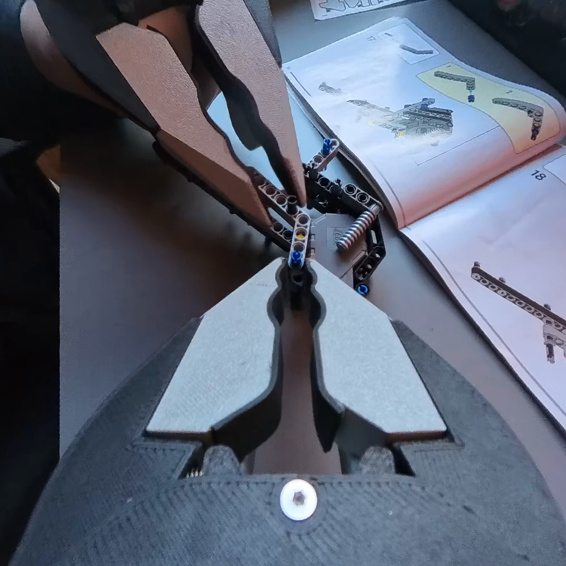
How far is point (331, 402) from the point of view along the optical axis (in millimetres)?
69

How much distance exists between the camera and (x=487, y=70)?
235 millimetres

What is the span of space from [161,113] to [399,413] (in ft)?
0.478

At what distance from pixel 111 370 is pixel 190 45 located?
18.1 cm

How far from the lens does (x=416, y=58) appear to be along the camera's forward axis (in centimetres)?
24.9

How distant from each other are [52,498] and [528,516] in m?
0.082

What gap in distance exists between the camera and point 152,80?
13.5 centimetres

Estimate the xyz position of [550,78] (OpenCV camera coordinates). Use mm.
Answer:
(197, -150, 218)

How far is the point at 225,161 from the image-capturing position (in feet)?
0.468

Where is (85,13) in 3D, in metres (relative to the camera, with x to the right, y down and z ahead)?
(-0.078, -0.107, 0.129)

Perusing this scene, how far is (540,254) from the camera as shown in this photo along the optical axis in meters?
0.169

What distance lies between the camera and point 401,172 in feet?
0.618

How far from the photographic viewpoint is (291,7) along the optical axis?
0.306 m

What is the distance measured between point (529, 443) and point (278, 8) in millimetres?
404

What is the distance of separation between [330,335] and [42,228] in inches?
11.02

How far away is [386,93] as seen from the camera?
234mm

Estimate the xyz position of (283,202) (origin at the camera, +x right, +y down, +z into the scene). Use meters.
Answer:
(0.001, -0.041, 0.160)

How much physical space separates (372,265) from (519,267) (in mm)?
88
